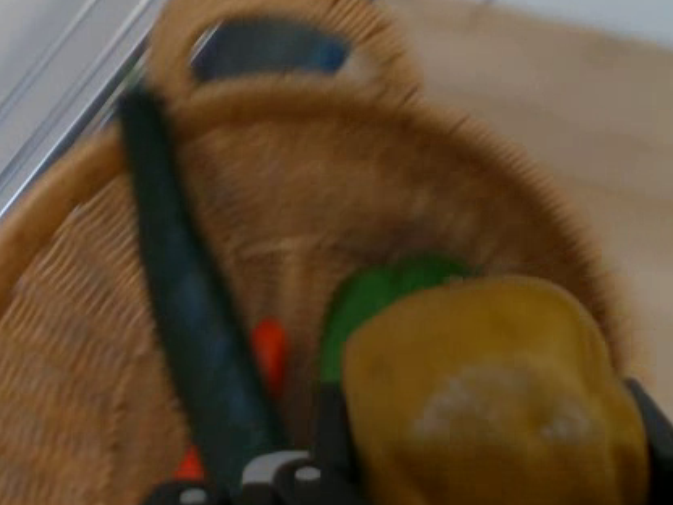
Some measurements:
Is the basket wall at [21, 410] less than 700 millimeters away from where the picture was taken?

Yes

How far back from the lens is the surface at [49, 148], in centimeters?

49 centimeters

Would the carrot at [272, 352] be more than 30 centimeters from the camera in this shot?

Yes

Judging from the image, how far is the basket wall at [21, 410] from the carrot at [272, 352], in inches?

4 inches

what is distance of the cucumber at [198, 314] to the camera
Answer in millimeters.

379 millimeters

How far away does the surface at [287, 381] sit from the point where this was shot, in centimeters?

41 centimeters

